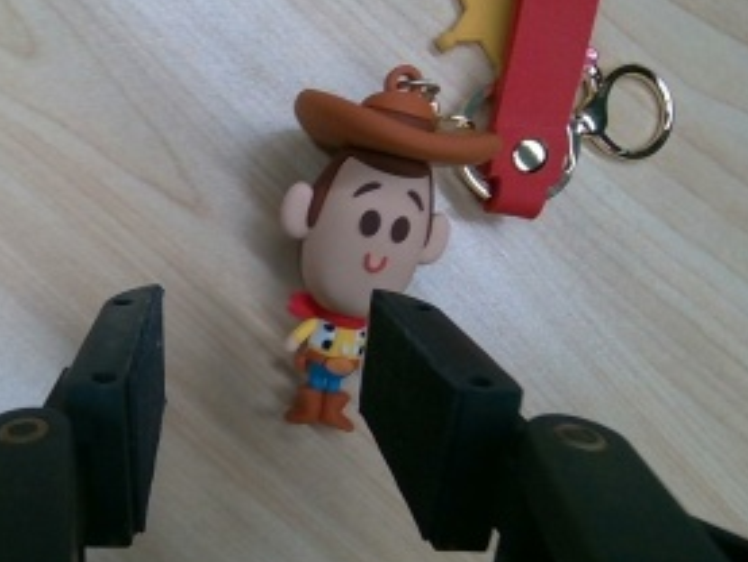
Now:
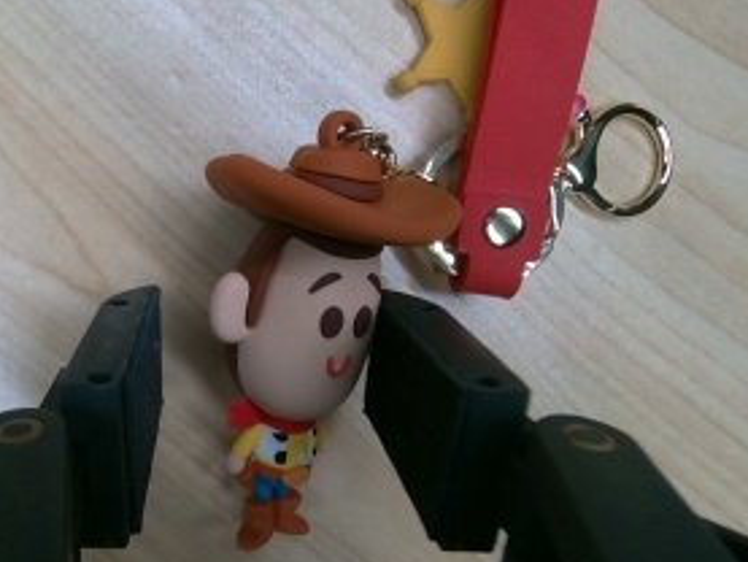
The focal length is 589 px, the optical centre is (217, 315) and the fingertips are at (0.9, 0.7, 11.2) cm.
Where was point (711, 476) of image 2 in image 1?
[716, 394]
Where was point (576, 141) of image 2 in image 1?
[589, 93]
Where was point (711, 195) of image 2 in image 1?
[709, 145]
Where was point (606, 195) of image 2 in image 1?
[616, 141]
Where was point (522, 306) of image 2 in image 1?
[543, 231]
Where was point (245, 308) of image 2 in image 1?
[307, 212]
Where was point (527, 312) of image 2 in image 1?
[548, 236]
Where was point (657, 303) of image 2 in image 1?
[663, 236]
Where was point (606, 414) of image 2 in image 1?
[620, 331]
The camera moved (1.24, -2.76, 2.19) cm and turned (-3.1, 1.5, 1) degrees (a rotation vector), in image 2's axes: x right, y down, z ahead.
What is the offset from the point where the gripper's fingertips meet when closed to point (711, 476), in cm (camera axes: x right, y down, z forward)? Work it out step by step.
Same point in image 1: (716, 394)
Lens distortion: small
Corrected for the turn = (716, 394) rotated by (3.1, -1.5, -1) degrees = (689, 352)
Shift in y = 352 - 476 = -124 px
Pixels from centre = 352 - 315 = 37 px
Depth = (focal length · move down - pixels from centre · move ahead) / shift = (589 · (-2.76) - 37 · 2.19) / (-124) = (-1625.64 - 81.03) / (-124) = -1706.67 / (-124) = 13.8 cm
Right of the camera = (x - centre x) · depth / focal length = (711 - 217) · 13.8 / 589 = 11.6 cm
Down from the camera = (y - centre y) · depth / focal length = (476 - 315) · 13.8 / 589 = 3.8 cm
From the fingertips = (right, down, depth) - fingertips = (11.6, 3.8, 13.8) - (0.9, 0.7, 11.2) = (10.7, 3.1, 2.6) cm
If I closed now, would that point be between the fingertips? no
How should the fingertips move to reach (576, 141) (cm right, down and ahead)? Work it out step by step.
Same point in image 1: (589, 93)
Lens distortion: small
Corrected for the turn = (589, 93) rotated by (3.1, -1.5, -1) degrees = (572, 53)
Shift in y = 53 - 141 = -88 px
Pixels from centre = 53 - 315 = -262 px
Depth = (focal length · move down - pixels from centre · move ahead) / shift = (589 · (-2.76) - (-262) · 2.19) / (-88) = (-1625.64 - (-573.78)) / (-88) = -1051.86 / (-88) = 12.0 cm
Right of the camera = (x - centre x) · depth / focal length = (576 - 217) · 12.0 / 589 = 7.3 cm
Down from the camera = (y - centre y) · depth / focal length = (141 - 315) · 12.0 / 589 = -3.5 cm
From the fingertips = (right, down, depth) - fingertips = (7.3, -3.5, 12.0) - (0.9, 0.7, 11.2) = (6.4, -4.2, 0.8) cm
If I closed now, would that point be between the fingertips? no
